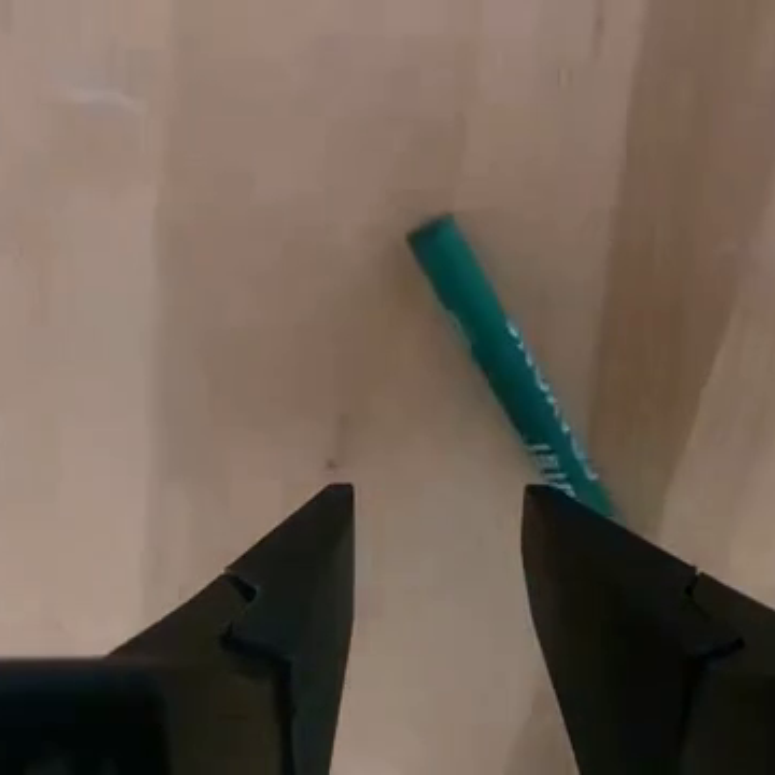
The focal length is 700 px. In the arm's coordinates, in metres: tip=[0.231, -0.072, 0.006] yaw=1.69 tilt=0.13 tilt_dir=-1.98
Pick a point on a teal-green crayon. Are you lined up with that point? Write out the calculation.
Teal-green crayon: pixel (511, 371)
Where the gripper would land: (446, 470)
Offset right in the image ~ 0.009 m
Offset up in the image ~ 0.020 m
Image right, in the arm's axes = (cos(yaw), sin(yaw)) = (cos(1.69), sin(1.69)) = (-0.119, 0.993)
Image up, in the arm's axes = (-sin(yaw), cos(yaw)) = (-0.993, -0.119)
Move = offset right * image right + offset up * image up = 0.009 * (-0.119, 0.993) + 0.020 * (-0.993, -0.119) = (-0.021, 0.007) m
Target = tip + move = (0.231, -0.072) + (-0.021, 0.007) = (0.210, -0.065) m
Length of the move = sqrt((-0.021)**2 + 0.007**2) = 0.022 m
Lined up (within 0.02 m)? 0.022 >= 0.02, so no
